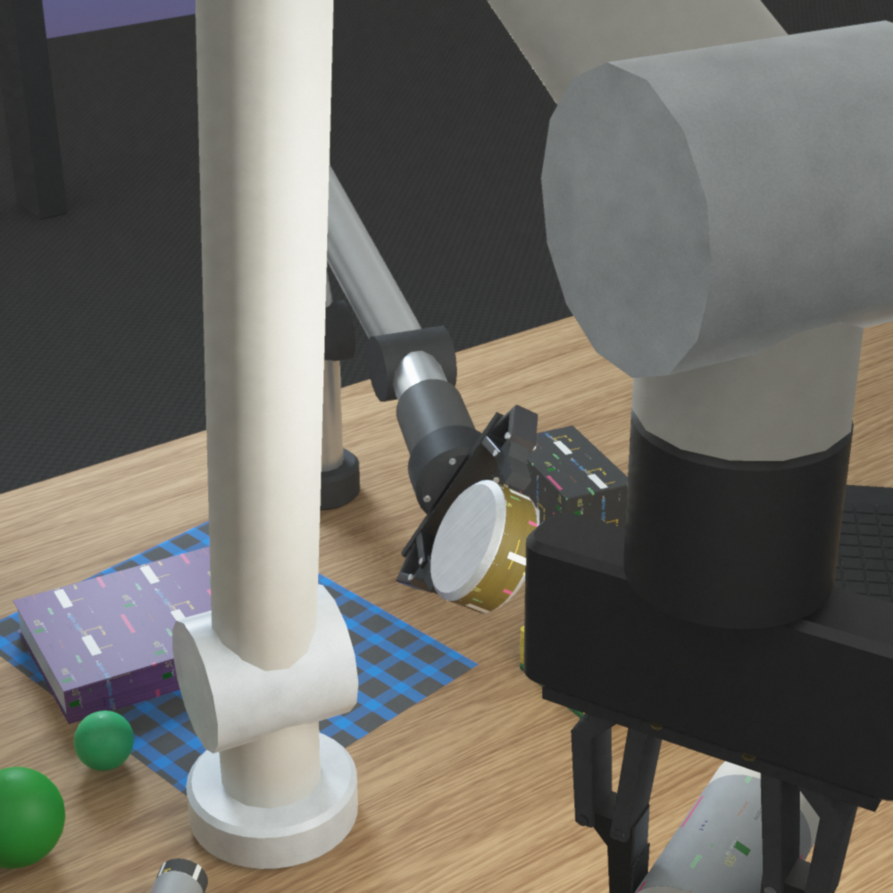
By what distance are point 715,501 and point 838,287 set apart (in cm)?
7.8

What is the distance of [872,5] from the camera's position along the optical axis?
6095 millimetres

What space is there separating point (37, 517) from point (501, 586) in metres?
0.603

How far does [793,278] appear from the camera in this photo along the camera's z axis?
0.445m

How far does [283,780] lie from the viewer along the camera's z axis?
1.102 meters

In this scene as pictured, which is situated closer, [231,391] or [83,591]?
[231,391]

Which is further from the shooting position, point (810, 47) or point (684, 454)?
point (684, 454)

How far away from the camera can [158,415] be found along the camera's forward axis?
3.255 meters

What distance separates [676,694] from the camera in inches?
22.14

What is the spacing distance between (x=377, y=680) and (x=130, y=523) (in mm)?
333

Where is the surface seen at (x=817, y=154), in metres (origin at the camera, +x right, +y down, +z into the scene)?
(0.099, -0.078, 0.441)

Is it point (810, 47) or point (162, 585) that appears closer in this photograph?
point (810, 47)

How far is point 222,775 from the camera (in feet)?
3.690

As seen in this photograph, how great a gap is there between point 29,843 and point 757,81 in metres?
0.811

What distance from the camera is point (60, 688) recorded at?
4.111 ft

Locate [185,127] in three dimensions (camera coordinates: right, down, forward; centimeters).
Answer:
(-77.0, -94.2, 485.9)

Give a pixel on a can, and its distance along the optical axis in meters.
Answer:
(483,546), 1.067 meters

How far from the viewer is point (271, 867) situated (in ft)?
3.621
